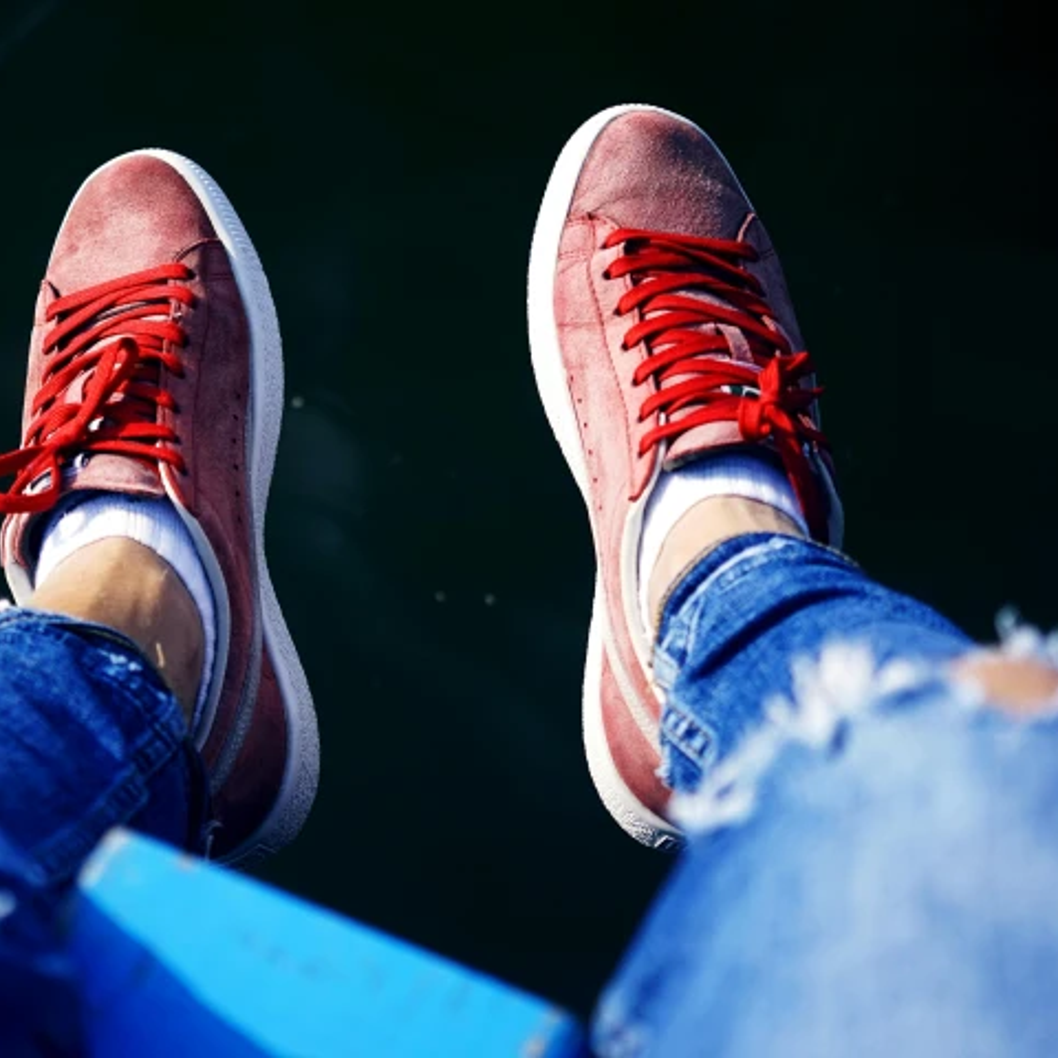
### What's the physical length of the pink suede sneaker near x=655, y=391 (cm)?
approx. 26.3cm

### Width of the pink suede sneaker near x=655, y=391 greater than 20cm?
nope

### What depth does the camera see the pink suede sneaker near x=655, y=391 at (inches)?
approx. 26.9in

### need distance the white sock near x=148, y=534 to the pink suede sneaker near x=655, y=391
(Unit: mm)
approx. 187mm

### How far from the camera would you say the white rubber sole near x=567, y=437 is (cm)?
approx. 69.3cm

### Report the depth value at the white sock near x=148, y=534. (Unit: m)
approx. 0.646m

